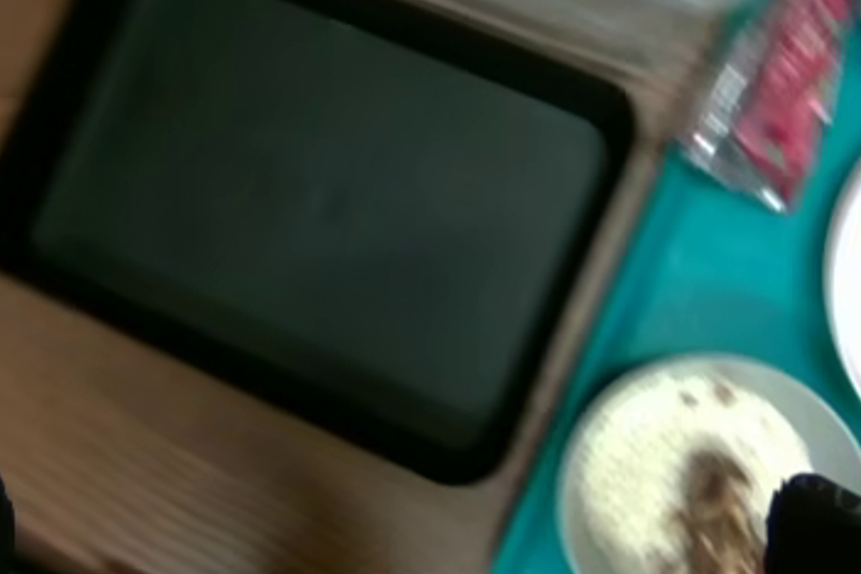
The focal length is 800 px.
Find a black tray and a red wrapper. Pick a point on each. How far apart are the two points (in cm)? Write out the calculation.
Black tray: pixel (305, 175), depth ≈ 38.8 cm
Red wrapper: pixel (764, 114), depth ≈ 34.3 cm
Difference in the image plane ≈ 20.4 cm
Depth difference = 38.8 − 34.3 = 4.5 cm
Total distance = √(difference in the image plane² + depth difference²) = √(20.4² + 4.5²) = 20.9 cm
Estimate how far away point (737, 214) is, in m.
0.362
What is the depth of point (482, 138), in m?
0.378
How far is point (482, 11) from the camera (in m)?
0.379
